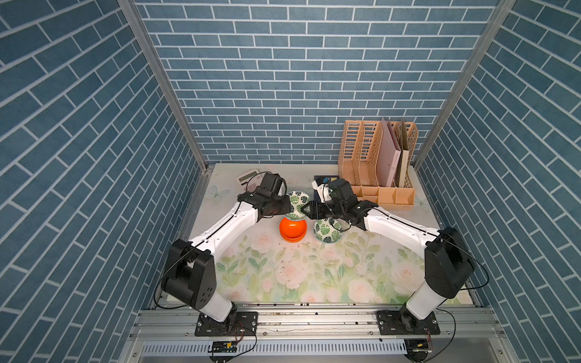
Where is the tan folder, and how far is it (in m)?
(403, 168), 0.948 m
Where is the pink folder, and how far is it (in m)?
(388, 167), 0.975 m
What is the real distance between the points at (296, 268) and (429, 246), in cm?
53.5
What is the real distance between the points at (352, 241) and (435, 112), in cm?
70.5
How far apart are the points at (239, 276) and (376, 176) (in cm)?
81.9
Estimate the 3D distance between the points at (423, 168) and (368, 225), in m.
0.817
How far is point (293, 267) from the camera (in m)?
0.880
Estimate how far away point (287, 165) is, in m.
1.238
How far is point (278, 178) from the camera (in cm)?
68.9
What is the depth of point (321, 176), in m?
1.201
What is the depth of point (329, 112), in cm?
101.9
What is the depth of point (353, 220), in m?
0.634
